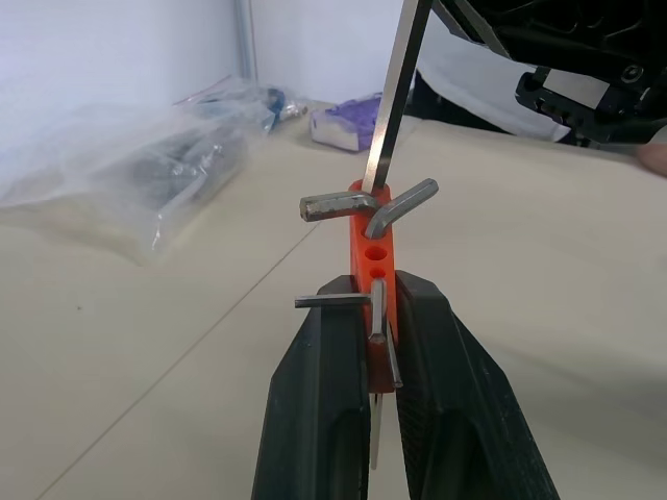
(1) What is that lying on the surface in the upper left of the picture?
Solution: A clear plastic bag
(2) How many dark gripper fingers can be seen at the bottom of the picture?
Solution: Two
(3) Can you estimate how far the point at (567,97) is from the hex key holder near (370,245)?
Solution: It comes to 3.7 inches.
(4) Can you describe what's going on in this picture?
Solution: A dark gripper is holding an orange-red holder with several metal hex keys sticking out at different angles. Below it is a pale, cream-coloured surface, with clear plastic packaging and a small purple and white item further back.
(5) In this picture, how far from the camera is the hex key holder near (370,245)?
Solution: I'd estimate 3.3 inches.
